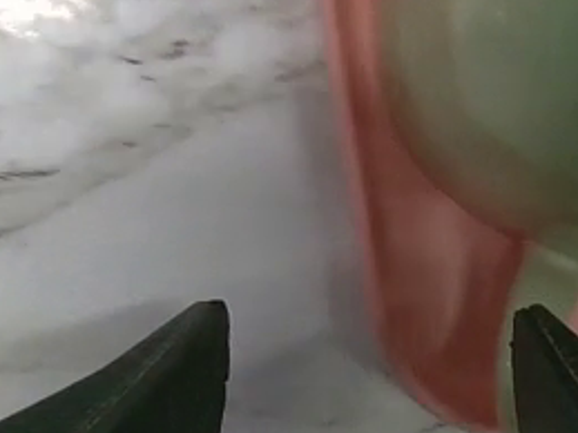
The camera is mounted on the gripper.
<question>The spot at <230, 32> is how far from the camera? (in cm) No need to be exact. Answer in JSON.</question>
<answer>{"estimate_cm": 17}</answer>
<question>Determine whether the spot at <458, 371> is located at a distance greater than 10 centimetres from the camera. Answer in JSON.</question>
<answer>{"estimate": true}</answer>
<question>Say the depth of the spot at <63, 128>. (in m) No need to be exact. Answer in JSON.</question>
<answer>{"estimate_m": 0.16}</answer>
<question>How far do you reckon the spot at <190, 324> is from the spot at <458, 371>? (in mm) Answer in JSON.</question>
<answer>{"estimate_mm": 67}</answer>
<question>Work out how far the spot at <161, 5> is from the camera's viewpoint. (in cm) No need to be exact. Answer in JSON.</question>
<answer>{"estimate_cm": 16}</answer>
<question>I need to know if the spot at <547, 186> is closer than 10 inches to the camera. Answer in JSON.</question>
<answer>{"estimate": true}</answer>
